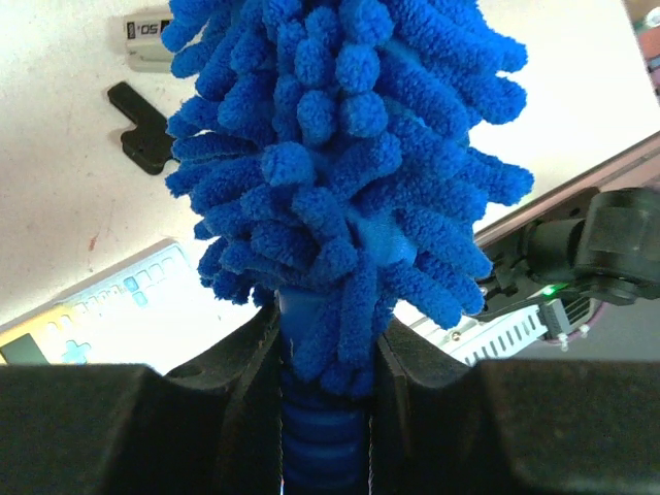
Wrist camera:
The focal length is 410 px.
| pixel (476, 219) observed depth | 3.3 in |
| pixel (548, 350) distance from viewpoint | 17.2 in |
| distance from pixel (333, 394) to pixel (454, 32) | 3.3 in |
